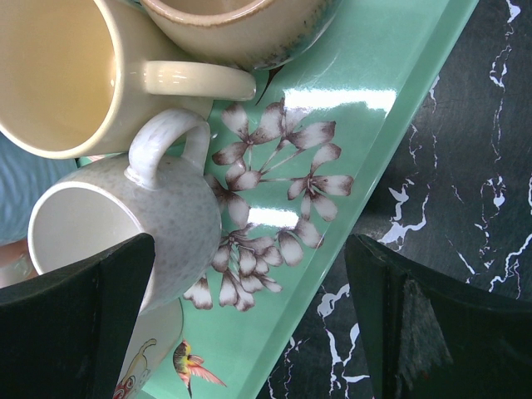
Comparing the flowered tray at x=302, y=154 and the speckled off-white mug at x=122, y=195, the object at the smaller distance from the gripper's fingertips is the speckled off-white mug.
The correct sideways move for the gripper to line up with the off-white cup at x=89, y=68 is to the left.
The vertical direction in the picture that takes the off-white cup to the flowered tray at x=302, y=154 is down.
